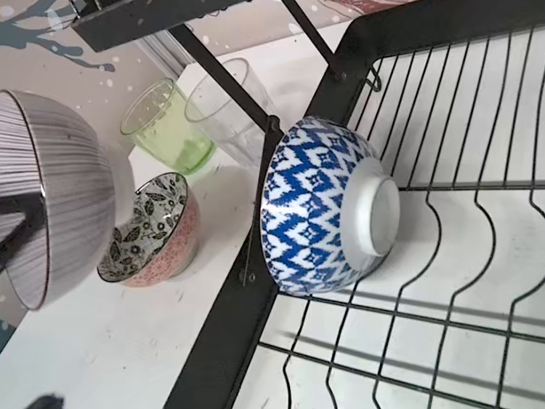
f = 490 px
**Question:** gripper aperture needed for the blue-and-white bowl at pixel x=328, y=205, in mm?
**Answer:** 90 millimetres.

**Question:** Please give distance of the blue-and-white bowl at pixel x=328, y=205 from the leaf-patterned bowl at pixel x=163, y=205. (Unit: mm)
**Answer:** 299 millimetres.

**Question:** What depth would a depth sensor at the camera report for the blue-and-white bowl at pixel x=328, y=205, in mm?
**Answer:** 292 millimetres.

